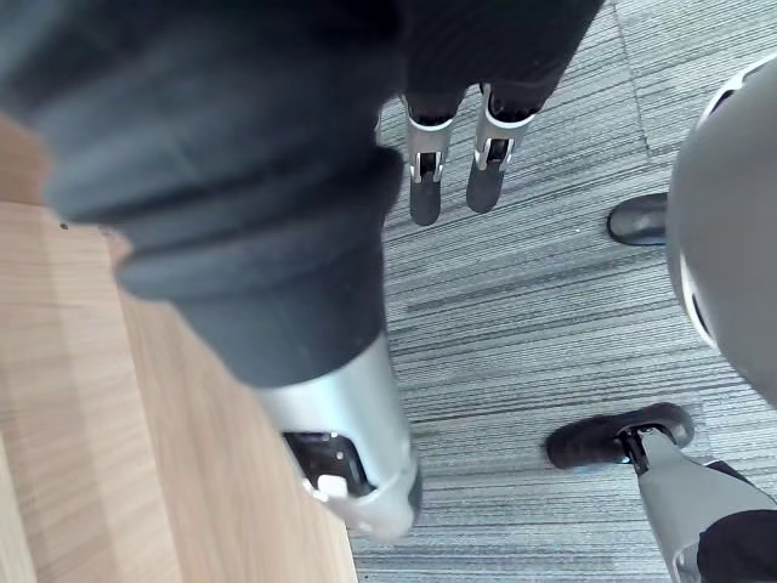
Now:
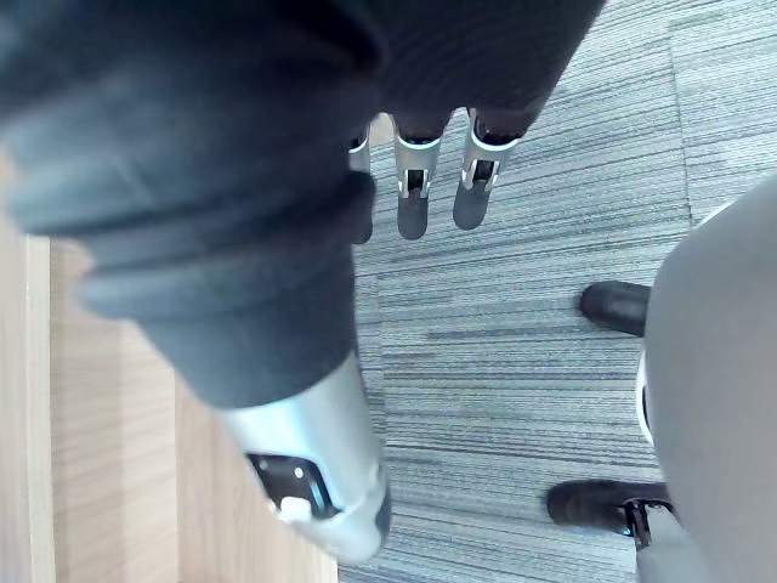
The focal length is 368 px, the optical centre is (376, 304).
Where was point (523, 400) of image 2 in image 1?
[511, 355]
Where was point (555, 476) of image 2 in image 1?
[551, 423]
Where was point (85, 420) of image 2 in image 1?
[50, 464]
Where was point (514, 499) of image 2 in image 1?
[515, 453]
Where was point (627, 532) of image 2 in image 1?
[626, 460]
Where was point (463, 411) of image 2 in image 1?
[454, 377]
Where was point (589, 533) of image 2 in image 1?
[591, 470]
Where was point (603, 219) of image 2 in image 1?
[565, 162]
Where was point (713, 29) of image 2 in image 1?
out of view
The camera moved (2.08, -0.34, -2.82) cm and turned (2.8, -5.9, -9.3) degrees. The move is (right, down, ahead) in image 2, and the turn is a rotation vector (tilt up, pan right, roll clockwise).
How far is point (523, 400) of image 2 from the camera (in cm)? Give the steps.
Match in image 1: (511, 355)
Lens distortion: small
With the camera's turn undone = (511, 355) rotated by (-2.8, 5.9, 9.3) degrees = (545, 402)
Shift in x = 545 − 523 = 22 px
Pixels from centre = 545 − 376 = 169 px
Depth = (focal length × move right − pixels from centre × move ahead) ÷ shift = (368 × 2.08 − 169 × (-2.82)) ÷ 22 = (765.44 − (-476.58)) ÷ 22 = 1242.02 ÷ 22 = 56.5 cm
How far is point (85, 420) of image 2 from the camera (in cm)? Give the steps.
Match in image 1: (50, 464)
Lens distortion: small
With the camera's turn undone = (50, 464) rotated by (-2.8, 5.9, 9.3) degrees = (86, 423)
Shift in y = 423 − 420 = 3 px, too small to triangulate
Depth ≈ 64.8 cm
